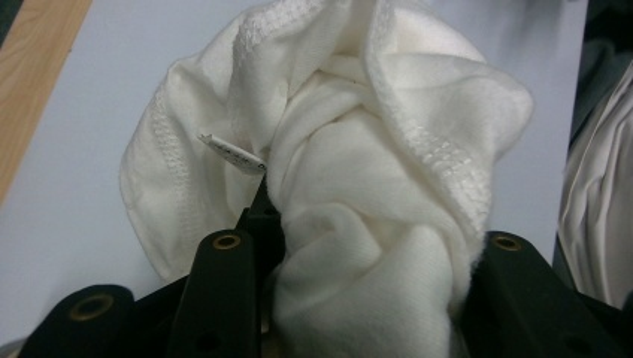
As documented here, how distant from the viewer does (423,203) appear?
68 mm

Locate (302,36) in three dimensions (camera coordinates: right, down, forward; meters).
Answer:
(-0.004, -0.039, 0.089)

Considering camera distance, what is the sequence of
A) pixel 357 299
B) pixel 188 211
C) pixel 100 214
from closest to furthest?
pixel 357 299
pixel 188 211
pixel 100 214

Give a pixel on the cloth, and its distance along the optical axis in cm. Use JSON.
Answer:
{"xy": [359, 149], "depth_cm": 7.7}

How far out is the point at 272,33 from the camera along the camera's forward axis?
0.289 ft

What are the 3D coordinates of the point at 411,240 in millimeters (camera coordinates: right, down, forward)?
(19, 12, 65)

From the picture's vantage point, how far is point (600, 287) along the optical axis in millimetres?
305

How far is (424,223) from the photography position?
0.07 meters

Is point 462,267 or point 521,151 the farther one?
point 521,151

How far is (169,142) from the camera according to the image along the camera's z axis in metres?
0.12

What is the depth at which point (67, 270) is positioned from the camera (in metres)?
0.29

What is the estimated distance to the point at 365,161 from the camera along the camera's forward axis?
0.246ft

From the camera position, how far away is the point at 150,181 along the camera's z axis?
0.12m

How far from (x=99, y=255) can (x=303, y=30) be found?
30.3 centimetres

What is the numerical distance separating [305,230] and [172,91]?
7.4 centimetres

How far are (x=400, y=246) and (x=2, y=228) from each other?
1.273ft

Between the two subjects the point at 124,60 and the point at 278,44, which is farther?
the point at 124,60

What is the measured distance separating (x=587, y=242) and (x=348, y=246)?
36.5 cm
